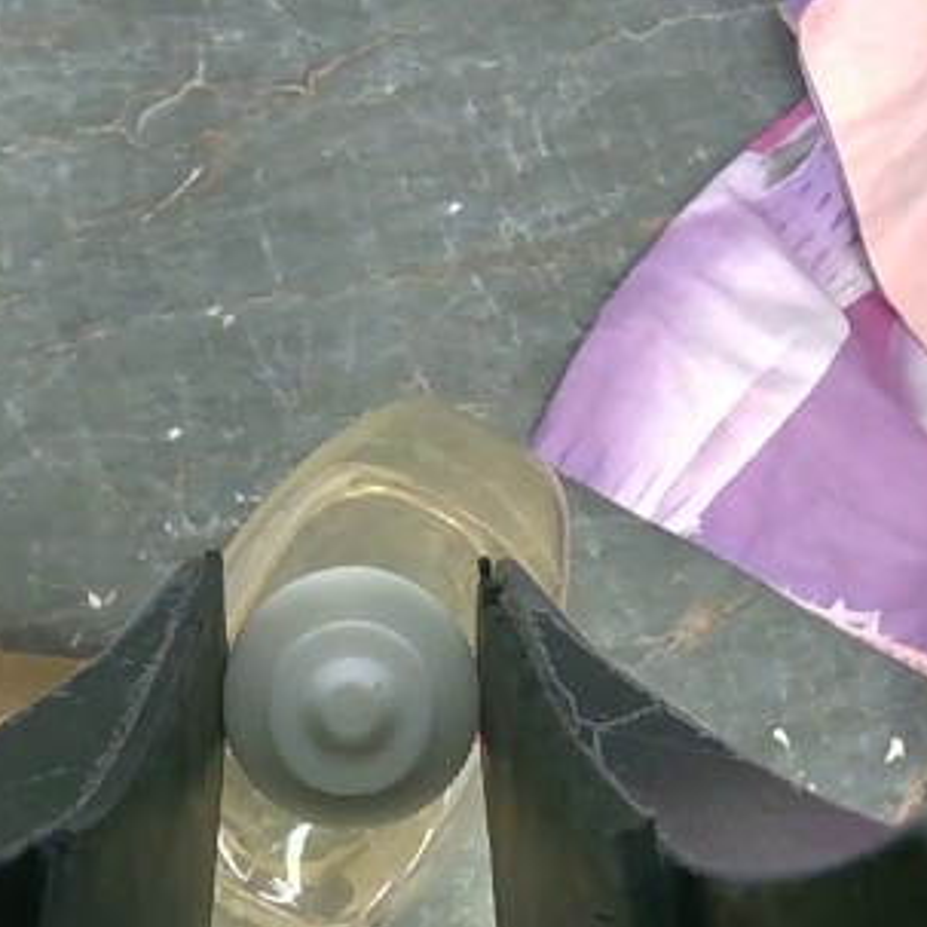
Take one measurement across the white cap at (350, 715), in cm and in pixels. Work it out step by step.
Physical size ≈ 2.8 cm
Endpoints: (350, 567), (350, 821)
Size in pixels = 821 - 567 = 254 px
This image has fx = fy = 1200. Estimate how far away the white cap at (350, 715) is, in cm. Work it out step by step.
Depth = focal length * physical size / size in pixels = 1200 * 2.8 / 254 = 13.2 cm
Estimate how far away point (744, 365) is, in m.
0.470
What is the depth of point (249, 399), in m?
0.498
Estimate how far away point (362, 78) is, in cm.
51.2
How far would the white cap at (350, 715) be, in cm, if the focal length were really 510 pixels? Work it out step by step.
Depth = focal length * physical size / size in pixels = 510 * 2.8 / 254 = 5.6 cm
